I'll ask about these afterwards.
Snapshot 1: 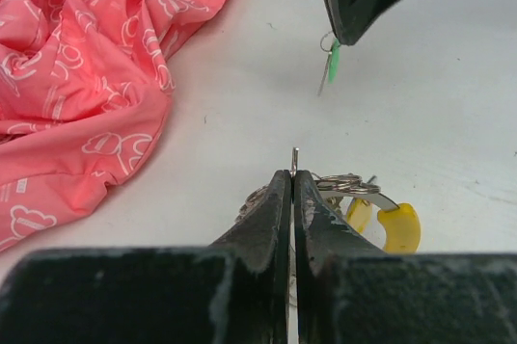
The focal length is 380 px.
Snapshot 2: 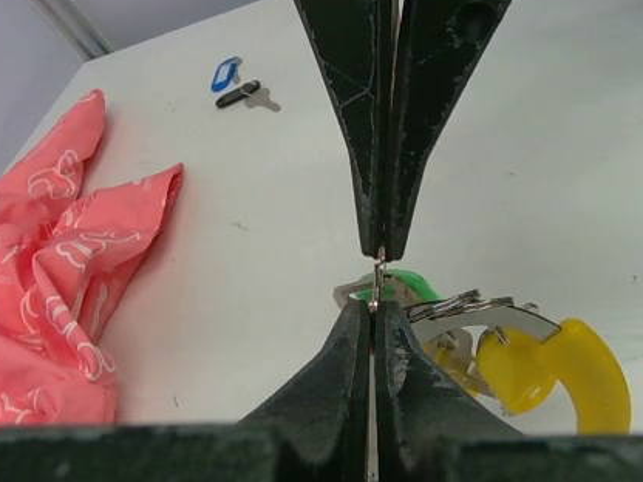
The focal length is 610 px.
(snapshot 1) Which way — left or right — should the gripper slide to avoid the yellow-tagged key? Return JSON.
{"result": "left"}
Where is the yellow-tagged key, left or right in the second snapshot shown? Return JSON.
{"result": "right"}
